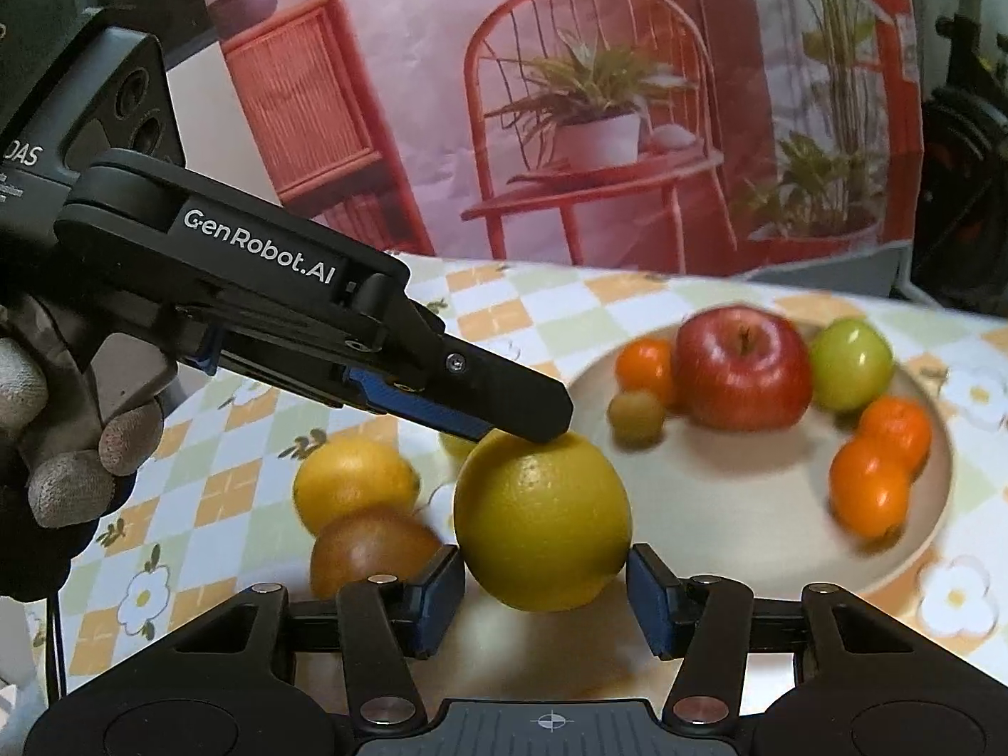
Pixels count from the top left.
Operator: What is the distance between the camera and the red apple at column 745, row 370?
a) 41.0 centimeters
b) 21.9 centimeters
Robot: b
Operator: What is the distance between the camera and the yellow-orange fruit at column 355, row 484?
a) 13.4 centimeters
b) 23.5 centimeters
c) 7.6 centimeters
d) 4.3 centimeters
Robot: b
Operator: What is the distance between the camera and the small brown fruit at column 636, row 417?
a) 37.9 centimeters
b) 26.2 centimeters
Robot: b
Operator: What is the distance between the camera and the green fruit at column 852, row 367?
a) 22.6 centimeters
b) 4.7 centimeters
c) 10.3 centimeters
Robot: a
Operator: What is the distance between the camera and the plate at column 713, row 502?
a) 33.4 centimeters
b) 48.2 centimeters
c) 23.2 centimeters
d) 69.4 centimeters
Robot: c
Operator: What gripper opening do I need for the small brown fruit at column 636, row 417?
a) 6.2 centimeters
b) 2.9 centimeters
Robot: b
